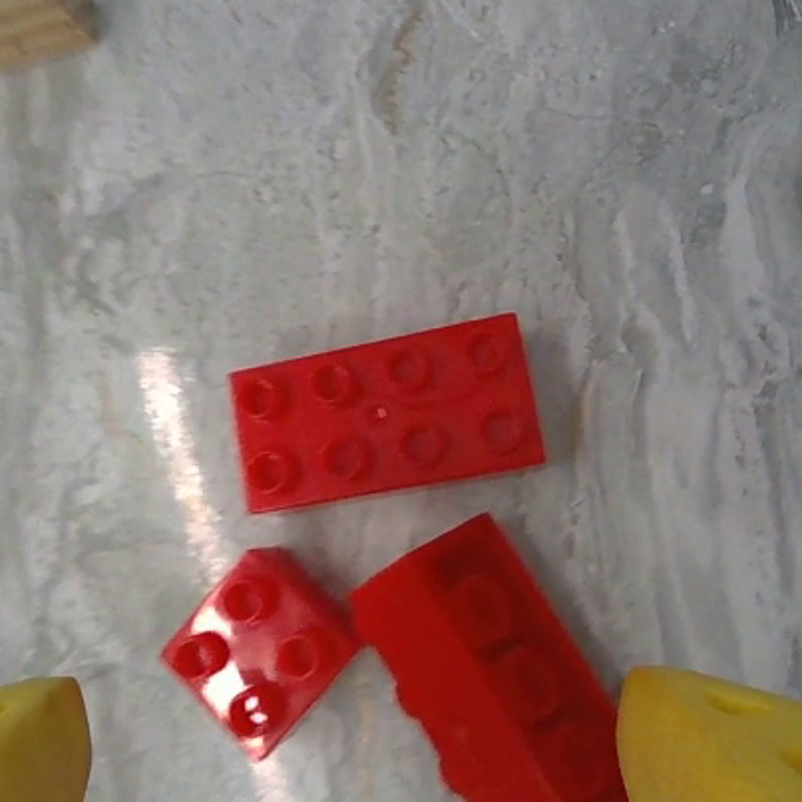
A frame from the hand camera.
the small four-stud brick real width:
3.1 cm
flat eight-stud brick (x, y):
<383, 414>
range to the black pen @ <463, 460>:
not in frame
